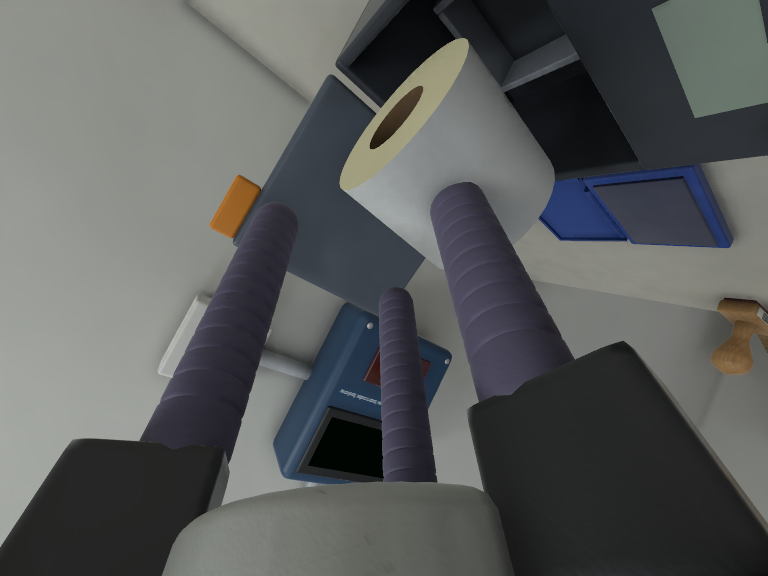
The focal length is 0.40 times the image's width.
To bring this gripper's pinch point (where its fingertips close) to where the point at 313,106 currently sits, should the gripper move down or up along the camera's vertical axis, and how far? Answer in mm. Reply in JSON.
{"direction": "up", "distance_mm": 72}

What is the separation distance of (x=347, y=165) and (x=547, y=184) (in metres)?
0.07

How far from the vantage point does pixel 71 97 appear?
0.29m

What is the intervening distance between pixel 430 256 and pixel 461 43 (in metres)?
0.07

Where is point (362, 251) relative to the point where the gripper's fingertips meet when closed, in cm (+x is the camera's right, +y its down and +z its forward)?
(-0.9, 0.0, 7.5)

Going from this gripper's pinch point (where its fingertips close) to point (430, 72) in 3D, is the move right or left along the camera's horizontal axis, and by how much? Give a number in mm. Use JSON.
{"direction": "right", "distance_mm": 20}

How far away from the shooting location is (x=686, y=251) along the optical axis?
31.2cm

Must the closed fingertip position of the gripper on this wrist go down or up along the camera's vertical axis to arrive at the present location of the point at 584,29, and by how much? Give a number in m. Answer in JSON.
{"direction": "up", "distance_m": 0.053}

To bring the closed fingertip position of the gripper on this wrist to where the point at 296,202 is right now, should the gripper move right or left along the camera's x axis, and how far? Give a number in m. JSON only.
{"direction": "left", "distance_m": 0.046}

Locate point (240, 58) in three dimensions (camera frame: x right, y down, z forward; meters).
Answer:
(-0.154, -0.247, 0.347)

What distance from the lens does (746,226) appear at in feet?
0.81

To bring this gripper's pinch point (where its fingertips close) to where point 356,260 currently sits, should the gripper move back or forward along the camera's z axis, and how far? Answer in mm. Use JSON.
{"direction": "forward", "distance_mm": 76}

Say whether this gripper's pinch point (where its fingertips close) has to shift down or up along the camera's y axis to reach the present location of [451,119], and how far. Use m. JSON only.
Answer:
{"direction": "up", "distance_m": 0.019}

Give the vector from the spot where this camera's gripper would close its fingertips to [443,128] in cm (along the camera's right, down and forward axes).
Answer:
(2.1, -1.7, -5.4)

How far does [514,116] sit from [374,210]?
0.05m

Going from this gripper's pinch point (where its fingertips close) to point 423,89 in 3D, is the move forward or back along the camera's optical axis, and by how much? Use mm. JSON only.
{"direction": "back", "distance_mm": 40}

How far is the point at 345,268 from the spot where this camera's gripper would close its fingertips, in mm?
79

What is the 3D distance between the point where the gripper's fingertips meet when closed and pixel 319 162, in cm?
7.1

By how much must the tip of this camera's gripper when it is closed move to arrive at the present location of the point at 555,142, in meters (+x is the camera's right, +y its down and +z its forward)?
(0.099, -0.055, 0.037)

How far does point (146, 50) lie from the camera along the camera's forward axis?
310 mm
